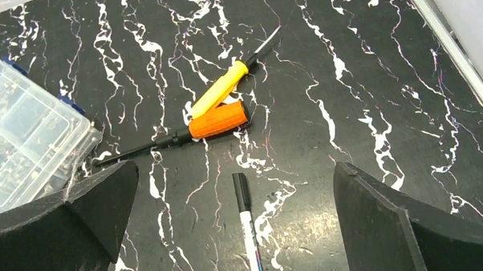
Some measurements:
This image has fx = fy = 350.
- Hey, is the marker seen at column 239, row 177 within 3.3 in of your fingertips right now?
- no
